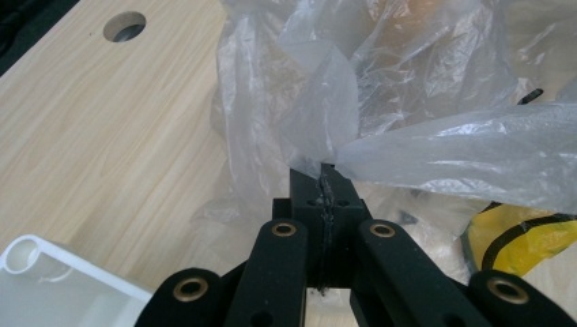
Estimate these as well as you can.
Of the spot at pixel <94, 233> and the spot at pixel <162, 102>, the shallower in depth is the spot at pixel <94, 233>.
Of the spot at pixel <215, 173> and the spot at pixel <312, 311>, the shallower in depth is the spot at pixel <312, 311>.
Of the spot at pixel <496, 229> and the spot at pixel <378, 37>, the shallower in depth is the spot at pixel <378, 37>.
